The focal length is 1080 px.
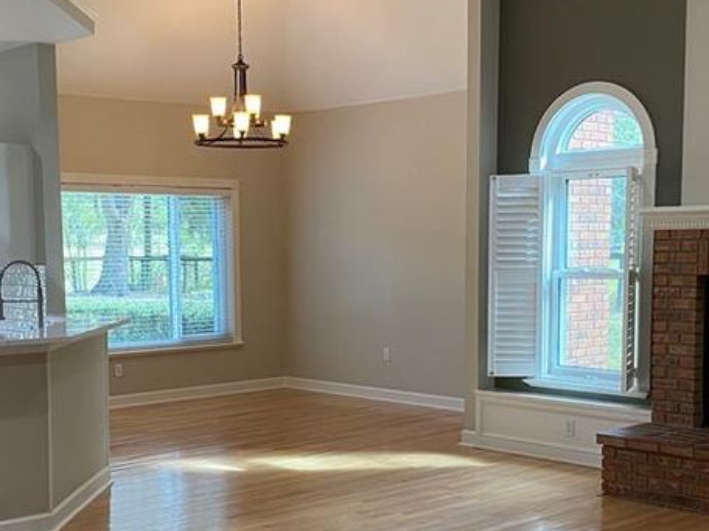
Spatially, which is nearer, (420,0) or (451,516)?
(451,516)

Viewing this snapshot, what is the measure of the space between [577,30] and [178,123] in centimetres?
408

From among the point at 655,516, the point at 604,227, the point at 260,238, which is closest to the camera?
the point at 655,516

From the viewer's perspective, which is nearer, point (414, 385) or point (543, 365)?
point (543, 365)

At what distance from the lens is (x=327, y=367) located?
407 inches

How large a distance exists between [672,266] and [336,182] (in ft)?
14.6

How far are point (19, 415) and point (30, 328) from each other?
621mm

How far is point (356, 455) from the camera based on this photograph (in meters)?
7.23

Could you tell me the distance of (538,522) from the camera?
17.8 ft

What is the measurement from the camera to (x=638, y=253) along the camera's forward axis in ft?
21.7

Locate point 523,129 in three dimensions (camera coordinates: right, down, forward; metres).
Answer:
(1.13, -0.91, 7.39)

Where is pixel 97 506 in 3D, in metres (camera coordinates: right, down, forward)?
(-1.41, 1.32, 5.77)

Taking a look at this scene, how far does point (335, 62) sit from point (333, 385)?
3.00 metres

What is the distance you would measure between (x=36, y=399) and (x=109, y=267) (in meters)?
4.37

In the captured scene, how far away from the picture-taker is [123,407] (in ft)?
30.6

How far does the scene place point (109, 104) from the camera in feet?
30.6

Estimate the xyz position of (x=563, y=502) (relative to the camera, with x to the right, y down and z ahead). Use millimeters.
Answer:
(1149, 1305, 5870)

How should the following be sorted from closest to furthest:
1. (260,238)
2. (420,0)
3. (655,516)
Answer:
(655,516) < (420,0) < (260,238)

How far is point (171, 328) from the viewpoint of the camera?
9932 mm

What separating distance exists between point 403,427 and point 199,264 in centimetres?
289

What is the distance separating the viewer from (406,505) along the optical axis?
5805 mm

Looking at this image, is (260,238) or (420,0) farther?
(260,238)

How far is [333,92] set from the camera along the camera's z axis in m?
9.94
